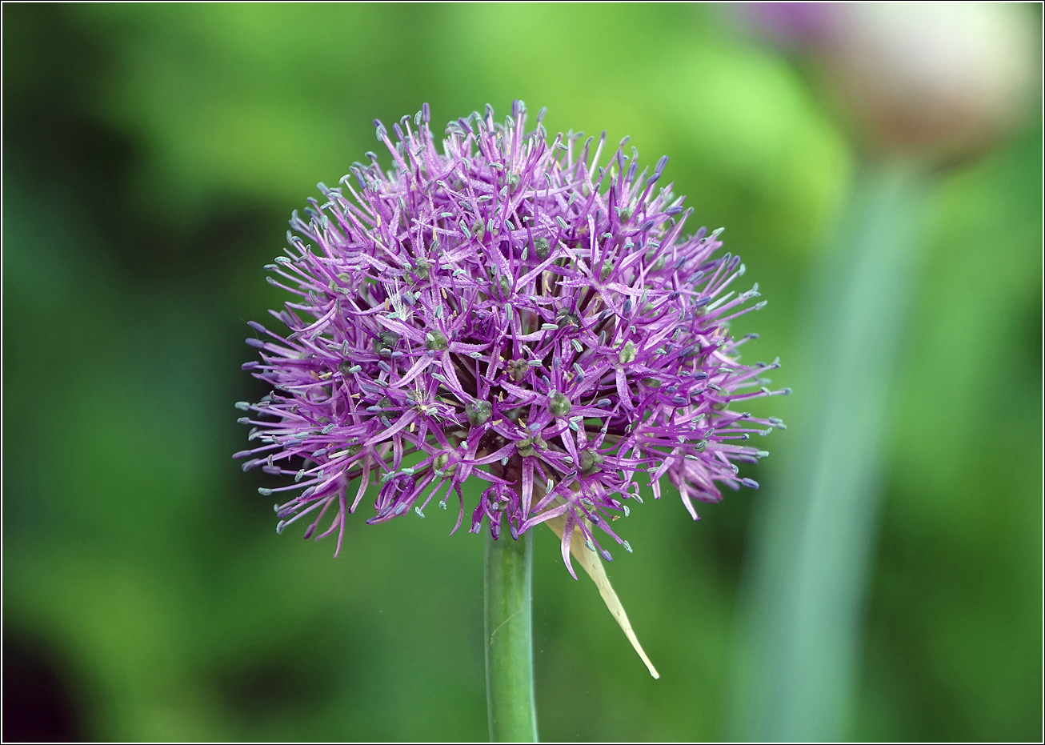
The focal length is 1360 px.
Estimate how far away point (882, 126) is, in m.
0.279
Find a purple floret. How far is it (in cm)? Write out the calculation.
Position in the image: (499, 340)
Edges: (249, 340), (750, 335)
Size in pixels = sqrt((750 - 249)**2 + (340 - 335)**2) = 501 px
True size ~ 8.0 cm
Depth = focal length * true size / size in pixels = 1360 * 8.0 / 501 = 21.7 cm
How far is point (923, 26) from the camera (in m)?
0.280
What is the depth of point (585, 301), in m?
0.219
